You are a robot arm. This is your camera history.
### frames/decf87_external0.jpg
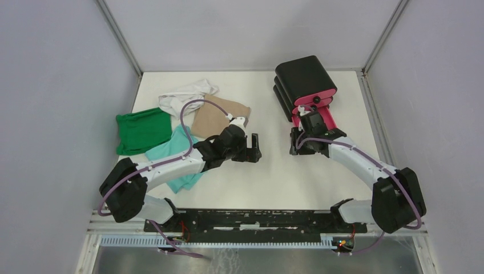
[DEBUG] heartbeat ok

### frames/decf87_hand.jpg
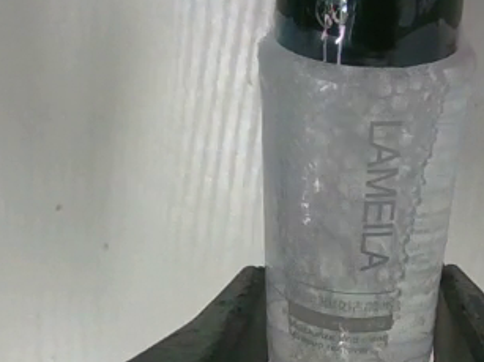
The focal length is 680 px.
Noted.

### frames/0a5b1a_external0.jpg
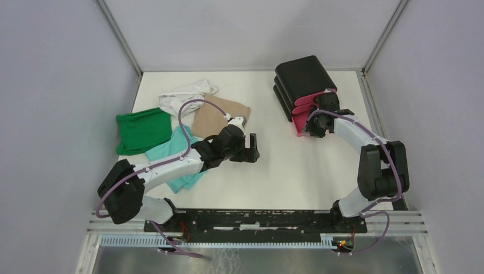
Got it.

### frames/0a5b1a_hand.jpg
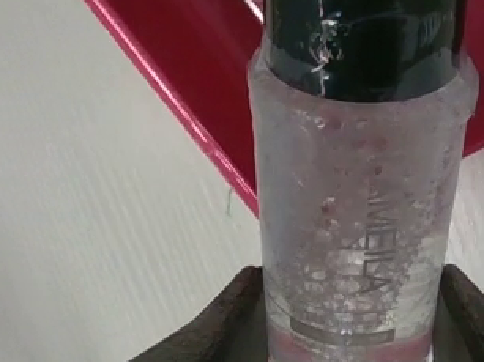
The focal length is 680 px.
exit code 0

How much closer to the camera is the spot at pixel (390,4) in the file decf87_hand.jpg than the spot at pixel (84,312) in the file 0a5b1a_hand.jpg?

18.2 centimeters.

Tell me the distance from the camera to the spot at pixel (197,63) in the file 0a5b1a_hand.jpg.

17.7 centimeters.

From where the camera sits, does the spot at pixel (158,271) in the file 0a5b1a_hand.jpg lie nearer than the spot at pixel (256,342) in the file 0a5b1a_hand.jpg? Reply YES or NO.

NO.

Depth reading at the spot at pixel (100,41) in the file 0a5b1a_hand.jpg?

22.3 centimeters.

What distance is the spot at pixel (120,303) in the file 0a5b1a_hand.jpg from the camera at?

26.4 centimeters.

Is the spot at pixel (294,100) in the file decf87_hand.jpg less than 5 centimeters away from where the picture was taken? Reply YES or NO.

NO.

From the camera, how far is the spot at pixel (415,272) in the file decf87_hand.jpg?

11.3 centimeters.

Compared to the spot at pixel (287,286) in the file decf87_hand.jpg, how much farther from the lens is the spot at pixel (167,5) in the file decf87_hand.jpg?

8.6 centimeters.

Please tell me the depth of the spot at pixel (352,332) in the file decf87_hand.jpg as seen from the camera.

11.6 centimeters.

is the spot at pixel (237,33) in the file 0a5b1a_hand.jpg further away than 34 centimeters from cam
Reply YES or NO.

NO.

